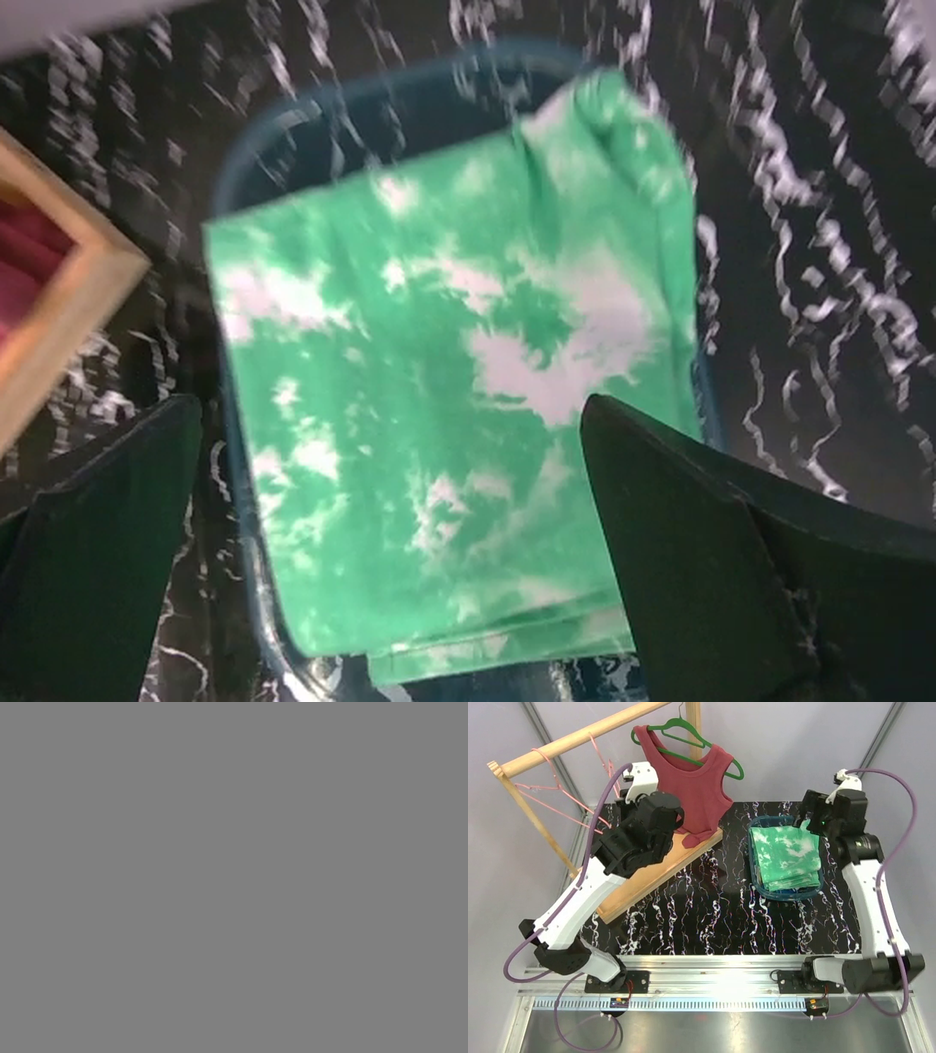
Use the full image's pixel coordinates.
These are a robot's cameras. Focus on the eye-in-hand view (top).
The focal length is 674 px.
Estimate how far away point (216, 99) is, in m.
0.517
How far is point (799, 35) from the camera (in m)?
0.428
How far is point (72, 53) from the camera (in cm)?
55.6
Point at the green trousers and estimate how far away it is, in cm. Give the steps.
Pixel: (388, 418)
Edges: (434, 153), (536, 660)
Size in pixels = sqrt((536 - 434)**2 + (660 - 153)**2) = 517 px
Physical size ~ 25.6 cm
Depth = focal length * physical size / size in pixels = 674 * 25.6 / 517 = 33.4 cm
